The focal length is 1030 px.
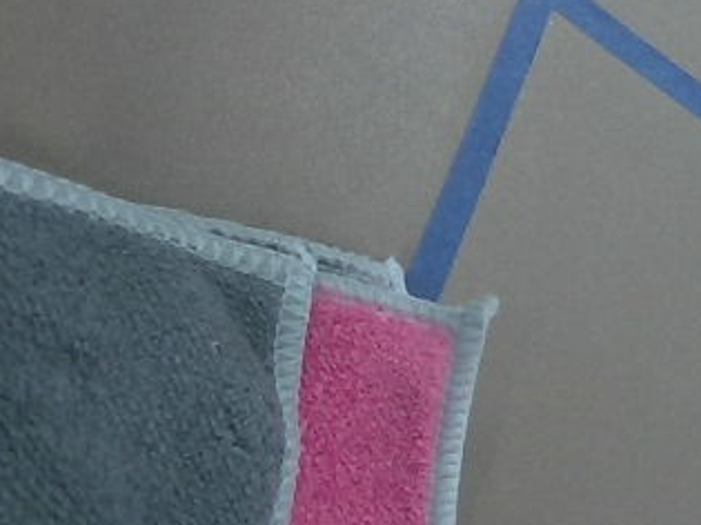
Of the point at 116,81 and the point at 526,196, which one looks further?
the point at 526,196

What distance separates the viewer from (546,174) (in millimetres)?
257

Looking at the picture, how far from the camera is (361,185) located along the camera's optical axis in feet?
0.758

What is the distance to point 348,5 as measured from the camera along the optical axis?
9.37 inches

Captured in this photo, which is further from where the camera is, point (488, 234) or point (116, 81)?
point (488, 234)

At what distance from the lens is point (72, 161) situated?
20.3 centimetres

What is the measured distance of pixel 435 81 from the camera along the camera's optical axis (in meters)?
0.246

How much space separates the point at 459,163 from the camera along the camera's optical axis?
0.246m

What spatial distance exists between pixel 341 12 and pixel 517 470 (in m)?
0.114

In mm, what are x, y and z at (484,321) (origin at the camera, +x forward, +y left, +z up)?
(235, -31, -13)

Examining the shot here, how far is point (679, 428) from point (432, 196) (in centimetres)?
9.2

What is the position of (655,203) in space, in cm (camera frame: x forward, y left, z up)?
(27.3, -8.2, 1.6)

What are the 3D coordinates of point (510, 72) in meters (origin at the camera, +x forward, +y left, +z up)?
(0.257, -0.040, 0.048)

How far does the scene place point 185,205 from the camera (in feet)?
0.697

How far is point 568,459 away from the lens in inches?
9.72

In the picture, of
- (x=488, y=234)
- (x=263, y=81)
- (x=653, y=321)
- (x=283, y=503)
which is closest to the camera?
(x=283, y=503)

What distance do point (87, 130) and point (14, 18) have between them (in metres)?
0.025

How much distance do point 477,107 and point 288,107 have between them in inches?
2.02

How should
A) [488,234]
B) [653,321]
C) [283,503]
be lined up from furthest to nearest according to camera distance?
1. [653,321]
2. [488,234]
3. [283,503]

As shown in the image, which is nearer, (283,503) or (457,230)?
(283,503)

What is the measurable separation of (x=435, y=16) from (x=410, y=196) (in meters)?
0.047

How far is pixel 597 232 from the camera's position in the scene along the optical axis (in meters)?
0.262
